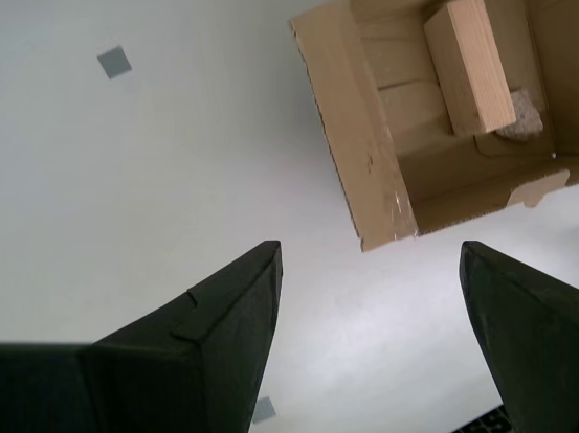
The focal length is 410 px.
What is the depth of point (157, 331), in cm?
6.3
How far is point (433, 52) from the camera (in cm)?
42.3
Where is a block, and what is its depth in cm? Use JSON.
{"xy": [461, 40], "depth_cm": 37.4}
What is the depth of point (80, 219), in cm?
38.7
